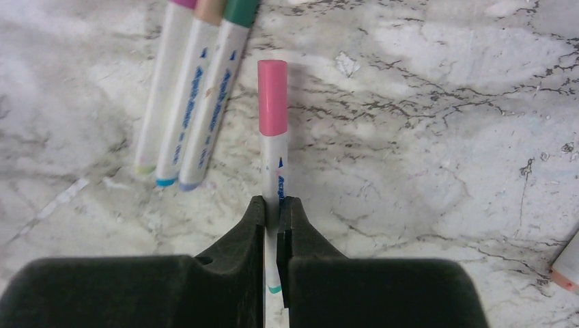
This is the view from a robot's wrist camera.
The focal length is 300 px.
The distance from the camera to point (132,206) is 19 centimeters.
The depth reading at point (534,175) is 14 centimeters.
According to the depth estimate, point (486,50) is 12 centimeters from the camera.
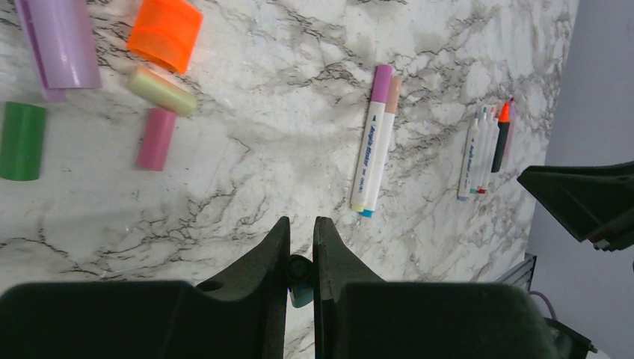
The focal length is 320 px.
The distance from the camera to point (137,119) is 16 centimeters.
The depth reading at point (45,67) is 12 centimeters.
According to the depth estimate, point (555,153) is 69 centimeters from the camera.
